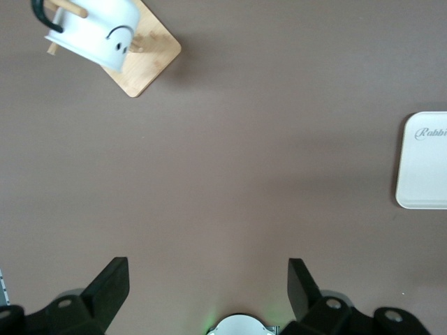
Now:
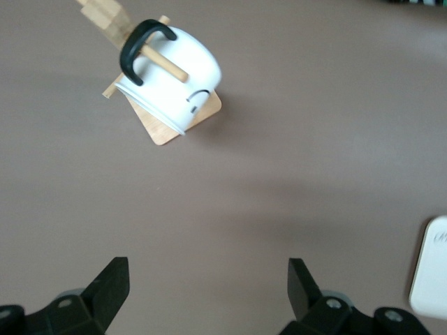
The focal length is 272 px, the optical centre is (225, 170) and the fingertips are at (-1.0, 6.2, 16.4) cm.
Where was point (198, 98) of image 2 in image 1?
[118, 34]
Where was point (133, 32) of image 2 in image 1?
out of view
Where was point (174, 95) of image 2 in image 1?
[93, 36]
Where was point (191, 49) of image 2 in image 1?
out of view
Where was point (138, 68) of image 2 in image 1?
[58, 18]
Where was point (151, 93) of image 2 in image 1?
[75, 38]
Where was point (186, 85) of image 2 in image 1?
[99, 23]
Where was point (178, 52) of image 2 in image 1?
out of view
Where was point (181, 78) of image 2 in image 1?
[81, 14]
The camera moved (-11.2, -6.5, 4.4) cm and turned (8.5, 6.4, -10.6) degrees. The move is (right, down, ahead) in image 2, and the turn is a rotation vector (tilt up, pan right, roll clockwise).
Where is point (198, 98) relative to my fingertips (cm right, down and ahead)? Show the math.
Same point in image 1: (118, 34)
Lens distortion: small
Corrected for the turn = (118, 34) rotated by (-8.5, -6.4, 10.6) degrees = (113, 57)
Disparity in x = 113 − 198 = -85 px
Pixels from centre = 113 − 225 = -112 px
Depth = (focal length × move right − pixels from centre × move ahead) ÷ disparity = (272 × (-11.2) − (-112) × 4.4) ÷ (-85) = (-3046.4 − (-492.8)) ÷ (-85) = -2553.6 ÷ (-85) = 30.0 cm
Right of the camera = (x − centre x) × depth ÷ focal length = (198 − 225) × 30.0 ÷ 272 = -3.0 cm
Down from the camera = (y − centre y) × depth ÷ focal length = (98 − 170) × 30.0 ÷ 272 = -7.9 cm
From the fingertips = (right, down, depth) − fingertips = (-3.0, -7.9, 30.0) − (-1.0, 6.2, 16.4) = (-2.0, -14.1, 13.6) cm
Would the fingertips close on that exact spot? no
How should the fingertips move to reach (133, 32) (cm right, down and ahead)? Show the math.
Same point in image 1: out of view, so can't triangulate
Depth by eye ≈ 24.1 cm
Right of the camera ≈ -8.3 cm
Down from the camera ≈ -12.4 cm
From the fingertips = (right, down, depth) − fingertips = (-8.3, -12.4, 24.1) − (-1.0, 6.2, 16.4) = (-7.3, -18.6, 7.7) cm
Would the fingertips close on that exact spot? no
